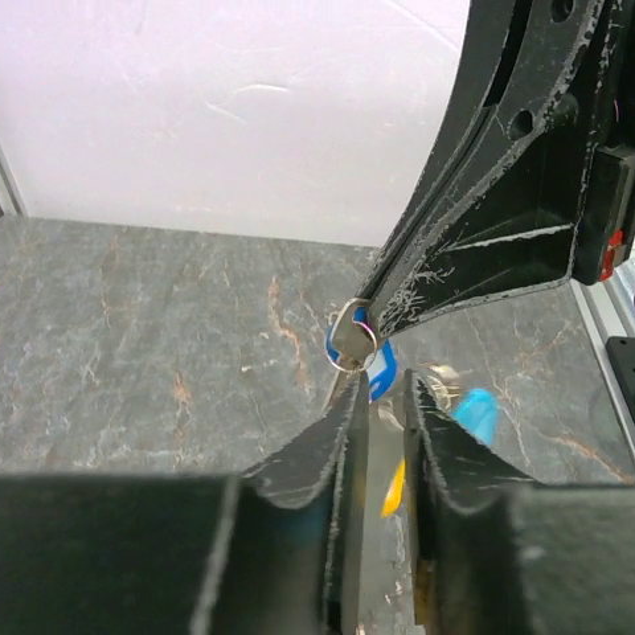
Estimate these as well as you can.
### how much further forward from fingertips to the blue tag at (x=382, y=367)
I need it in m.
0.027 metres

